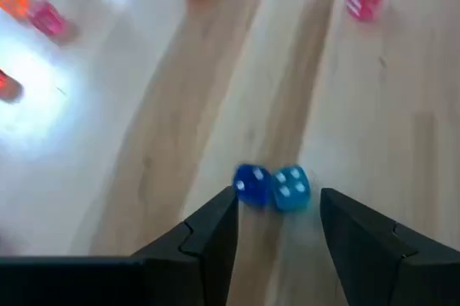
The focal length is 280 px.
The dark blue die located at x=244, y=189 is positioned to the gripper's left.
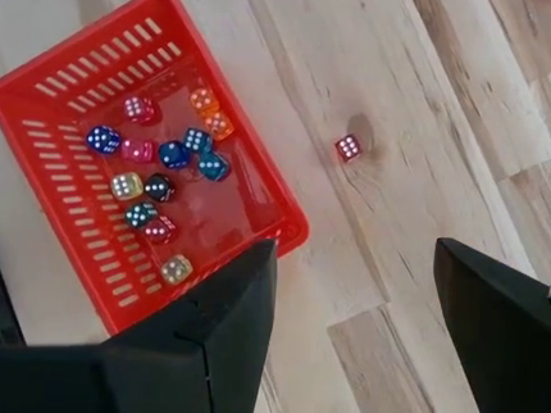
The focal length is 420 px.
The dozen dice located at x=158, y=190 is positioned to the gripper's left.
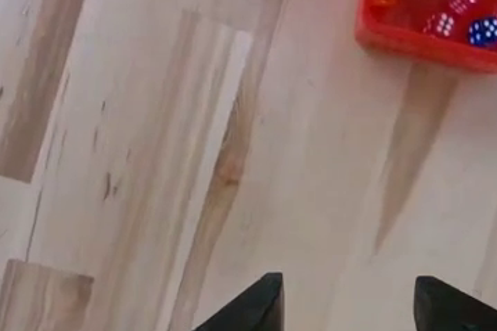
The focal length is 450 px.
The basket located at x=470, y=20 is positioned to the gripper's right.
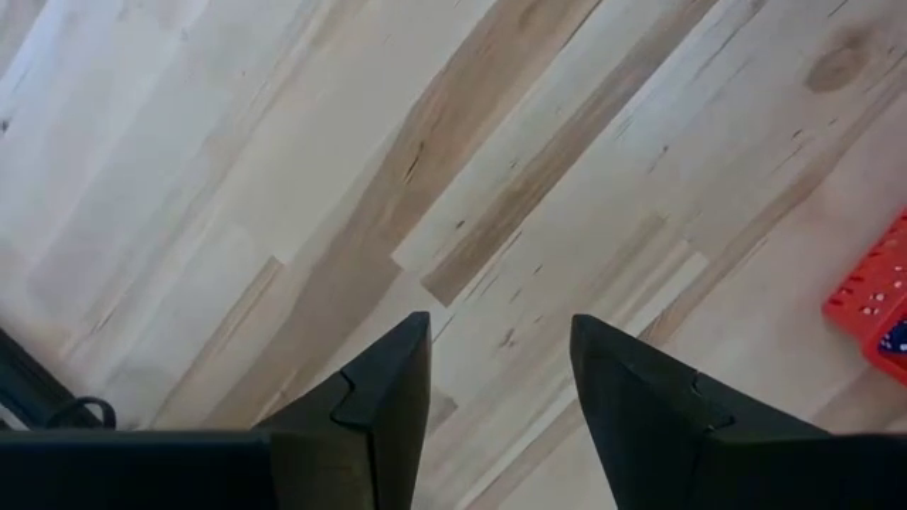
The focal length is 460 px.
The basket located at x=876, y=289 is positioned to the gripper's right.
